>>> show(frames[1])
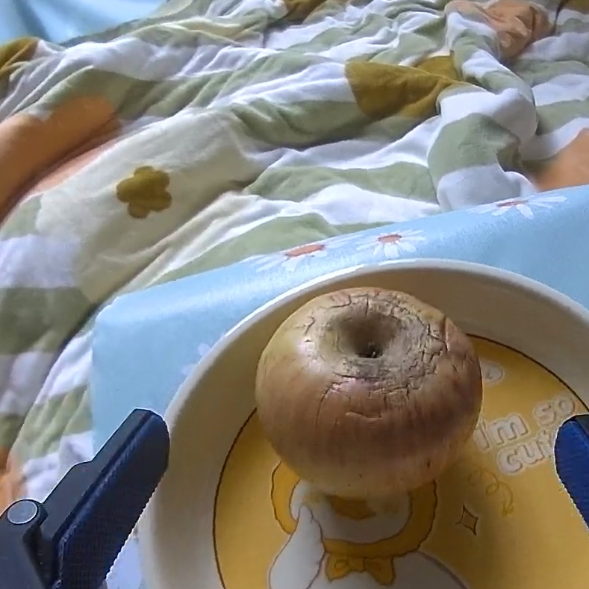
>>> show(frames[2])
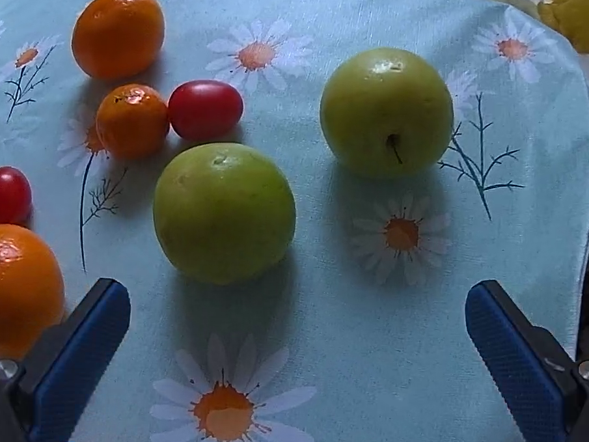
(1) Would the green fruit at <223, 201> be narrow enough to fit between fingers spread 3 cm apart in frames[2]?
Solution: no
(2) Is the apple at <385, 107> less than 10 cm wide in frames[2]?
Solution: yes
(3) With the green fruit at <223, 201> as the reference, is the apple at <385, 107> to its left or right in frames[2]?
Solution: right
